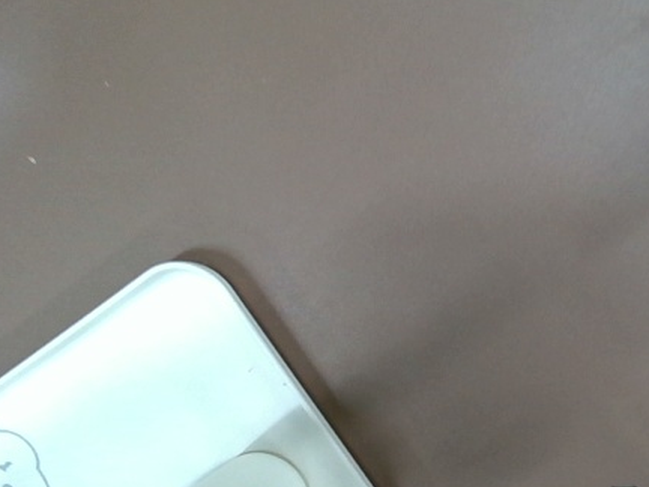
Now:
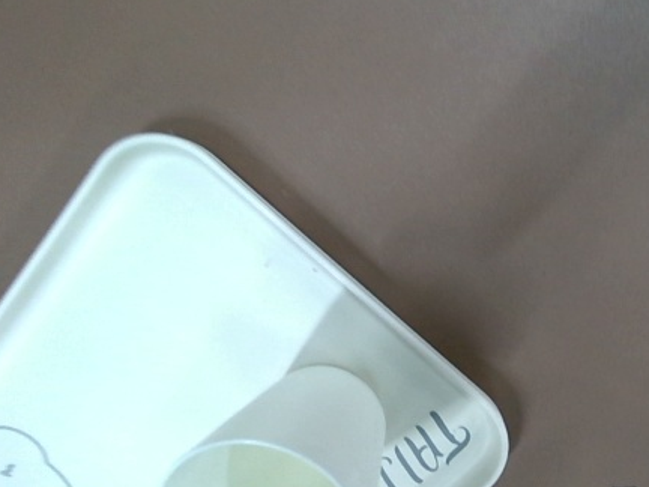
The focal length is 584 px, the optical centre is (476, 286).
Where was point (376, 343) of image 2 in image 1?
[316, 448]
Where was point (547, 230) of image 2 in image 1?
[463, 402]
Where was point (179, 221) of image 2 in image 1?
[191, 323]
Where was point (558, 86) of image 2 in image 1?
[492, 305]
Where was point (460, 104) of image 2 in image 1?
[419, 298]
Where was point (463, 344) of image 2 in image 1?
[382, 466]
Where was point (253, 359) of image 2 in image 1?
[220, 435]
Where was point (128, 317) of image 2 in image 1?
[133, 379]
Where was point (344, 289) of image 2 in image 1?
[302, 403]
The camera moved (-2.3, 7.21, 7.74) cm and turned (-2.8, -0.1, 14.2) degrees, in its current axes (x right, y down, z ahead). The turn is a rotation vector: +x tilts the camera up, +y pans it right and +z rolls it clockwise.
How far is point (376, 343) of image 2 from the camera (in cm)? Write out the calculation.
Match in image 1: (316, 448)
Lens distortion: small
With the camera's turn undone = (316, 448) rotated by (2.8, 0.1, -14.2) degrees = (360, 451)
Parallax in y = 451 - 343 = 108 px
Pixels from centre = 451 - 286 = 165 px
Depth = (focal length * move down - pixels from centre * move ahead) / parallax = (584 * 7.21 - 165 * 7.74) / 108 = (4210.64 - 1277.1) / 108 = 2933.54 / 108 = 27.2 cm
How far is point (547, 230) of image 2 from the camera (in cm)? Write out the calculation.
Match in image 1: (463, 402)
Lens distortion: small
With the camera's turn undone = (463, 402) rotated by (2.8, 0.1, -14.2) degrees = (489, 372)
Parallax in y = 372 - 230 = 142 px
Pixels from centre = 372 - 286 = 86 px
Depth = (focal length * move down - pixels from centre * move ahead) / parallax = (584 * 7.21 - 86 * 7.74) / 142 = (4210.64 - 665.64) / 142 = 3545 / 142 = 25.0 cm
